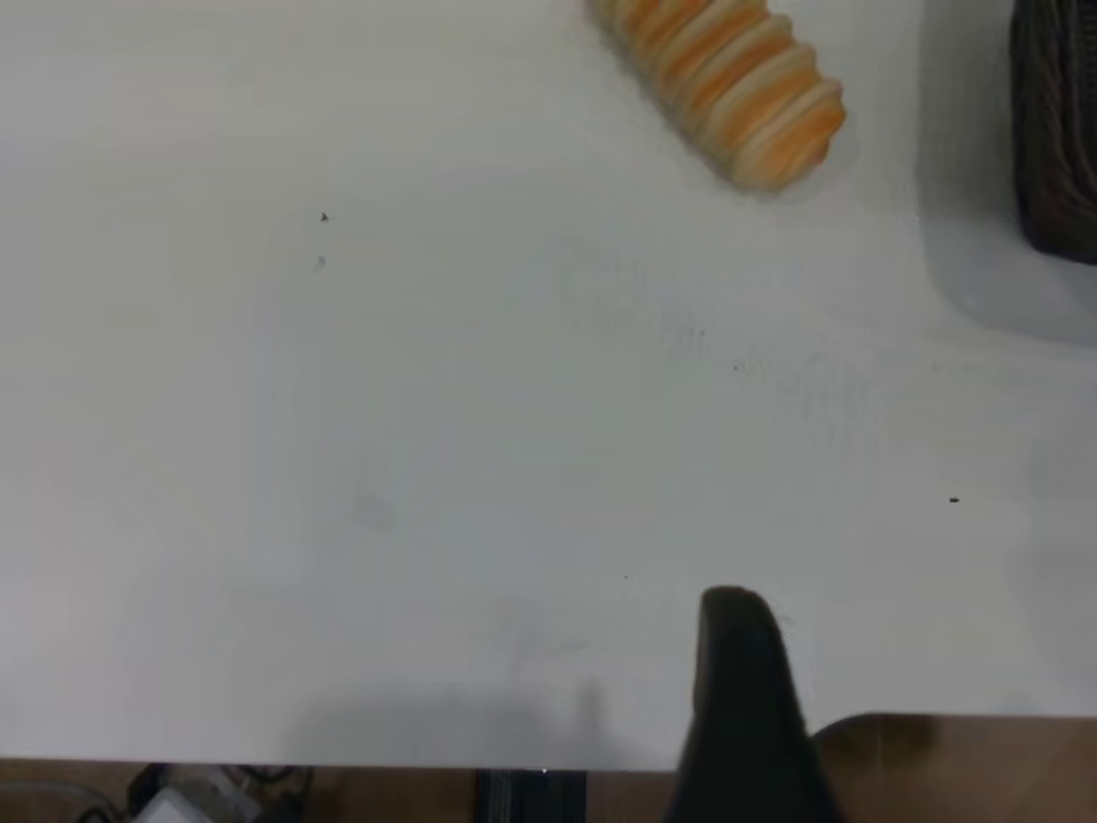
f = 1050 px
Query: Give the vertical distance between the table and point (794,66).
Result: It's 3.8 centimetres up.
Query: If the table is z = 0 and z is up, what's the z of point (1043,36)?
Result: Its height is 7.2 centimetres.
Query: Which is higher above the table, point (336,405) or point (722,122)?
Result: Point (722,122) is higher.
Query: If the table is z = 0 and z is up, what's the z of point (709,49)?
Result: It's 3.7 centimetres up.
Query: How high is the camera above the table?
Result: The camera is at 43.1 centimetres.
